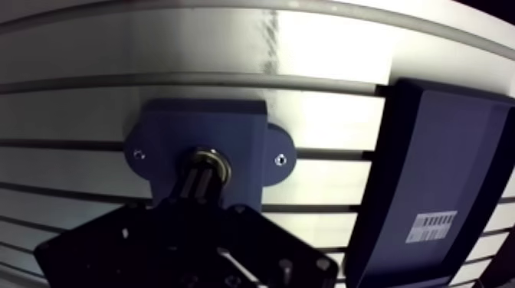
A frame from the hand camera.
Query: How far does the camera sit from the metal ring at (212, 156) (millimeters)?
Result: 173
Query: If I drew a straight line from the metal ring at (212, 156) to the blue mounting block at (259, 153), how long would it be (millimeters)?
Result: 28
